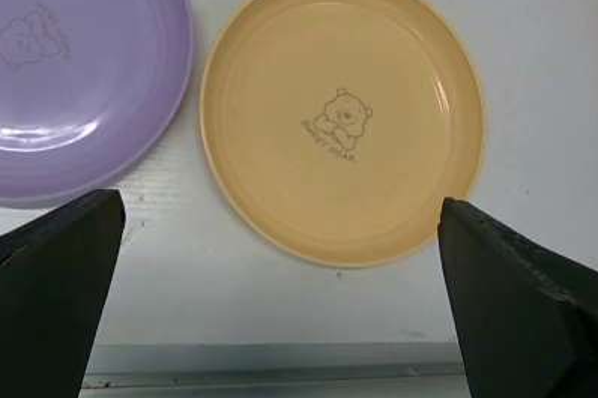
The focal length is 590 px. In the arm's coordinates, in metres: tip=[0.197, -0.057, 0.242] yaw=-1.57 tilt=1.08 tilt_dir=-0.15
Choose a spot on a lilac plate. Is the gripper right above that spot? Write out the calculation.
Lilac plate: at (6, 38)
Where the gripper would land: (189, 231)
Gap right in the image ≈ -0.115 m
Gap up in the image ≈ 0.113 m
Image right, in the arm's axes = (cos(yaw), sin(yaw)) = (cos(-1.57), sin(-1.57)) = (0.001, -1.000)
Image up, in the arm's axes = (-sin(yaw), cos(yaw)) = (1.000, 0.001)
Move = gap right × image right + gap up × image up = -0.115 × (0.001, -1.000) + 0.113 × (1.000, 0.001) = (0.113, 0.115) m
Goal = tip + move = (0.197, -0.057) + (0.113, 0.115) = (0.310, 0.058) m
Distance to move = √(0.113² + 0.115²) = 0.161 m
Lined up (within 0.02 m)? 0.161 ≥ 0.02, so no
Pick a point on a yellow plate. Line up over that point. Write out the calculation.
Yellow plate: at (341, 114)
Where the gripper would land: (189, 231)
Gap right in the image ≈ 0.100 m
Gap up in the image ≈ 0.081 m
Image right, in the arm's axes = (cos(yaw), sin(yaw)) = (cos(-1.57), sin(-1.57)) = (0.001, -1.000)
Image up, in the arm's axes = (-sin(yaw), cos(yaw)) = (1.000, 0.001)
Move = gap right × image right + gap up × image up = 0.100 × (0.001, -1.000) + 0.081 × (1.000, 0.001) = (0.081, -0.100) m
Goal = tip + move = (0.197, -0.057) + (0.081, -0.100) = (0.278, -0.157) m
Distance to move = √(0.081² + (-0.100)²) = 0.129 m
Lined up before the move (within 0.02 m)? 0.129 ≥ 0.02, so no
